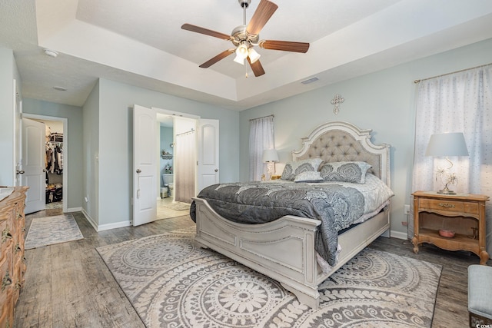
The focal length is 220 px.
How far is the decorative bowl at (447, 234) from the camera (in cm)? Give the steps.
Endpoints: (438, 232), (455, 234)
Real size ≈ 18.2 cm
Apparent size = √((455 − 438)² + (234 − 232)²) = 17 px
Distance from the camera = focal length × real size ÷ apparent size = 220 × 18.2 ÷ 17 = 235.5 cm
